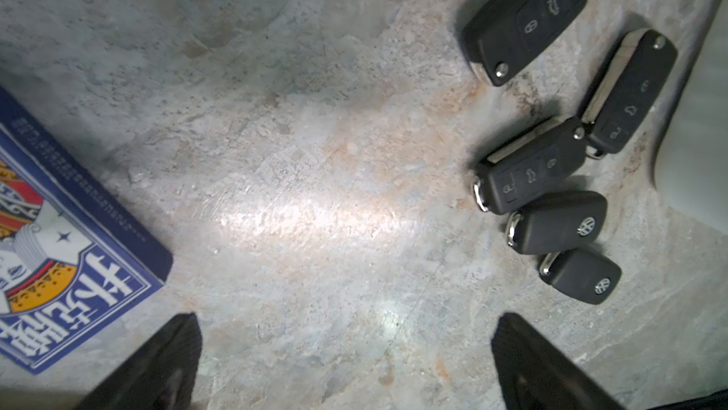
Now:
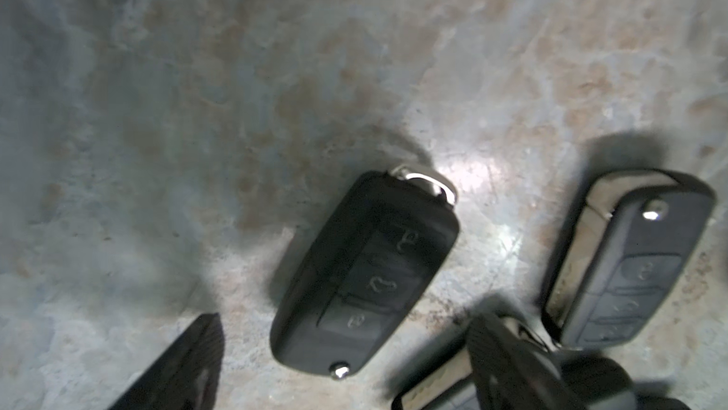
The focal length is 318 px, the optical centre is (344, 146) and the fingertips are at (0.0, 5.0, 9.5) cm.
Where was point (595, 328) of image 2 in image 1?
[611, 125]
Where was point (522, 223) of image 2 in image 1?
[587, 49]
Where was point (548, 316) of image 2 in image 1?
[583, 123]
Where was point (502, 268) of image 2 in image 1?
[567, 79]
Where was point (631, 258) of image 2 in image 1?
[641, 72]
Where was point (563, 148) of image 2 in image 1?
[617, 8]
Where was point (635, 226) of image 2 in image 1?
[648, 51]
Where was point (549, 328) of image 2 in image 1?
[585, 127]
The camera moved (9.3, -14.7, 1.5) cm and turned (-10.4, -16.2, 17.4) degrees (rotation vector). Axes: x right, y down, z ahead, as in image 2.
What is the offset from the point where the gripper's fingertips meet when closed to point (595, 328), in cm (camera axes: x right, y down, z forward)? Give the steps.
Match in image 1: (611, 125)
Lens distortion: small
Corrected for the turn = (611, 125) rotated by (10.4, 16.2, -17.4) degrees = (806, -89)
Shift in y = -89 - 328 = -417 px
Pixels from centre = -89 - 146 = -235 px
Depth = (focal length * move down - pixels from centre * move ahead) / shift = (318 * (-14.7) - (-235) * 1.5) / (-417) = (-4674.6 - (-352.5)) / (-417) = -4322.1 / (-417) = 10.4 cm
Right of the camera: about 8.3 cm
Down from the camera: about 5.6 cm
From the fingertips = (right, down, depth) - fingertips = (8.3, 5.6, 10.4) - (0.0, 5.0, 9.5) = (8.3, 0.6, 0.9) cm
Is that point where the fingertips would close? no
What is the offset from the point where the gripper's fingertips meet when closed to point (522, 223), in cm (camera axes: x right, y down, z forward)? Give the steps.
Match in image 1: (587, 49)
Lens distortion: small
Corrected for the turn = (587, 49) rotated by (10.4, 16.2, -17.4) degrees = (744, -188)
Shift in y = -188 - 223 = -411 px
Pixels from centre = -188 - 146 = -334 px
Depth = (focal length * move down - pixels from centre * move ahead) / shift = (318 * (-14.7) - (-334) * 1.5) / (-411) = (-4674.6 - (-501)) / (-411) = -4173.6 / (-411) = 10.2 cm
Right of the camera: about 5.8 cm
Down from the camera: about 2.3 cm
From the fingertips = (right, down, depth) - fingertips = (5.8, 2.3, 10.2) - (0.0, 5.0, 9.5) = (5.8, -2.7, 0.7) cm
Is that point where the fingertips would close? no
